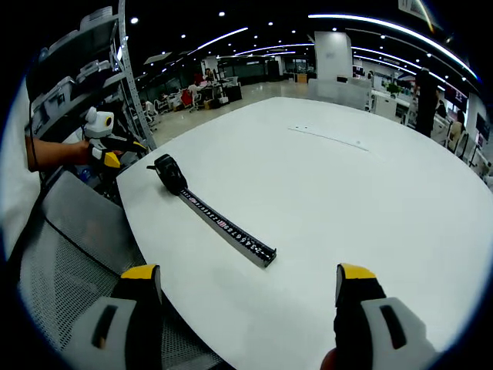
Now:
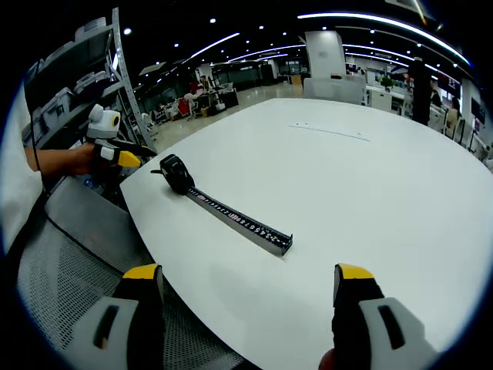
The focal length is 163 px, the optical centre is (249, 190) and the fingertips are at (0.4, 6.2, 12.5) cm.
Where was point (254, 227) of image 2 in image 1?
[240, 237]
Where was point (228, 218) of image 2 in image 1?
[216, 225]
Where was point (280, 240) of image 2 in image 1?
[264, 252]
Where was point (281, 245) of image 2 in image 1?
[264, 258]
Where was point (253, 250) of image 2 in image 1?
[239, 259]
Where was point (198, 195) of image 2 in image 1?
[190, 197]
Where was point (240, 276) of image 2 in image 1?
[224, 284]
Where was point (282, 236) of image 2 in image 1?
[266, 248]
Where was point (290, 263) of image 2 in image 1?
[273, 274]
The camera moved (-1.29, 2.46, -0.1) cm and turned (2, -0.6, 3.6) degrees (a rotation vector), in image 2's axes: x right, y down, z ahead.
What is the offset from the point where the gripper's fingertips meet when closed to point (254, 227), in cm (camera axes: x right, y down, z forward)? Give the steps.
Same point in image 1: (240, 237)
Lens distortion: small
With the camera's turn undone = (240, 237) rotated by (-2, 0.6, -3.6) degrees = (245, 244)
Disparity in y = 244 - 227 = 17 px
Pixels from centre = 244 - 190 = 54 px
Depth = (focal length * move down - pixels from centre * move ahead) / disparity = (163 * 2.46 - 54 * (-0.1)) / 17 = (400.98 - (-5.4)) / 17 = 406.38 / 17 = 23.9 cm
Right of the camera = (x - centre x) * depth / focal length = (254 - 249) * 23.9 / 163 = 0.7 cm
Down from the camera = (y - centre y) * depth / focal length = (227 - 190) * 23.9 / 163 = 5.4 cm
Offset = (right, down, depth) - fingertips = (0.7, 5.4, 23.9) - (0.4, 6.2, 12.5) = (0.3, -0.8, 11.4) cm
Between the fingers? no
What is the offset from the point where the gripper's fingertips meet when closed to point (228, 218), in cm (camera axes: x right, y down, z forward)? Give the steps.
Same point in image 1: (216, 225)
Lens distortion: small
With the camera's turn undone = (216, 225) rotated by (-2, 0.6, -3.6) degrees = (220, 233)
Disparity in y = 233 - 218 = 15 px
Pixels from centre = 233 - 190 = 43 px
Depth = (focal length * move down - pixels from centre * move ahead) / disparity = (163 * 2.46 - 43 * (-0.1)) / 15 = (400.98 - (-4.3)) / 15 = 405.28 / 15 = 27.0 cm
Right of the camera = (x - centre x) * depth / focal length = (228 - 249) * 27.0 / 163 = -3.5 cm
Down from the camera = (y - centre y) * depth / focal length = (218 - 190) * 27.0 / 163 = 4.6 cm
Offset = (right, down, depth) - fingertips = (-3.5, 4.6, 27.0) - (0.4, 6.2, 12.5) = (-3.9, -1.6, 14.5) cm
Between the fingers? no
